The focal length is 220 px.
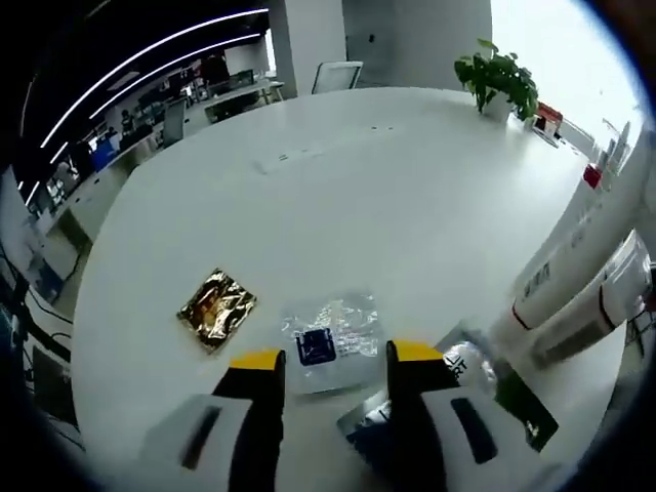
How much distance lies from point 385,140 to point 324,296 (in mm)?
307

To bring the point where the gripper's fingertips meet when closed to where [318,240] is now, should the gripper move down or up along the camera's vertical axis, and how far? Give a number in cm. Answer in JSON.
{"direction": "up", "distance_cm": 5.5}

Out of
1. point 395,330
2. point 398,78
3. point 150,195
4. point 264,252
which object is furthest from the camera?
point 398,78

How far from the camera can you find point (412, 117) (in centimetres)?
45.4

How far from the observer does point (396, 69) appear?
6.758 feet

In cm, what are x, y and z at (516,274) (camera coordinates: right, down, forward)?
(17.9, 2.9, 15.3)

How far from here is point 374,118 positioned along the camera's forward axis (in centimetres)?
44.5

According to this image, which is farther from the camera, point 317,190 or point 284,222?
point 317,190

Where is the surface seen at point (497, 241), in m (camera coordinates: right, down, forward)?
(0.176, -0.004, 0.181)

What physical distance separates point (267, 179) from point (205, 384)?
0.263m

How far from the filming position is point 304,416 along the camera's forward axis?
0.106m

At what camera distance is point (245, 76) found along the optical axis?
2.546 m

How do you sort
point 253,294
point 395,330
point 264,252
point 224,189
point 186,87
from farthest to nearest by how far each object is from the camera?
point 186,87, point 224,189, point 264,252, point 253,294, point 395,330

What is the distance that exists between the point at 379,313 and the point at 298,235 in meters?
0.108

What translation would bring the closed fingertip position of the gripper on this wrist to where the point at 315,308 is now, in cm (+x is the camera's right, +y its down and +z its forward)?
(-1.0, -0.3, 3.5)

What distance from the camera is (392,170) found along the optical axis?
0.276 m

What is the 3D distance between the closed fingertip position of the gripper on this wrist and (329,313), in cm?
3.1

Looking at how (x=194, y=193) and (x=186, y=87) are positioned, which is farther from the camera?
(x=186, y=87)

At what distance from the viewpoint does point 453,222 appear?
203mm

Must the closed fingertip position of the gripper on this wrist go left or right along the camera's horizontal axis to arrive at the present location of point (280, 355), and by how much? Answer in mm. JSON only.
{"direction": "left", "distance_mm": 23}

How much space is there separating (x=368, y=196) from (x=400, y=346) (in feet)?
0.597

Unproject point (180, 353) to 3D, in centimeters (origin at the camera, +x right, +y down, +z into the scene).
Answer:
(-13.0, 9.3, 13.5)

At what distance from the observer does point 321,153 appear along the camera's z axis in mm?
329

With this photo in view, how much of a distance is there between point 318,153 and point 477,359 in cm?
34.1

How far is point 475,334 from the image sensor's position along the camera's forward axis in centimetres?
12.6

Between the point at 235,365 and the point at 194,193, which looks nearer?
the point at 235,365

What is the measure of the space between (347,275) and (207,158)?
0.427m
